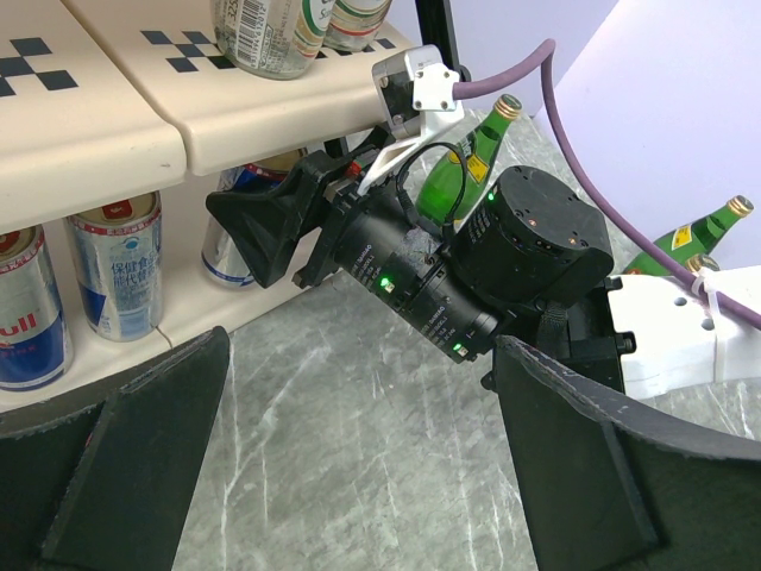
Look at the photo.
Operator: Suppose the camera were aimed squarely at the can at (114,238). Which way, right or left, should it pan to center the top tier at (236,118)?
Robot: right
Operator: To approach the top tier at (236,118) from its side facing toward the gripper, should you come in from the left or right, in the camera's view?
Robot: right
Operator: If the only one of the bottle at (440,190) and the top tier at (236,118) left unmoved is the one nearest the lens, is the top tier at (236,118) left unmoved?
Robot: yes
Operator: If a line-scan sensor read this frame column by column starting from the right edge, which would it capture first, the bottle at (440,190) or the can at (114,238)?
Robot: the bottle
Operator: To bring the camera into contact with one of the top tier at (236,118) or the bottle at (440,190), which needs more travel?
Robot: the bottle
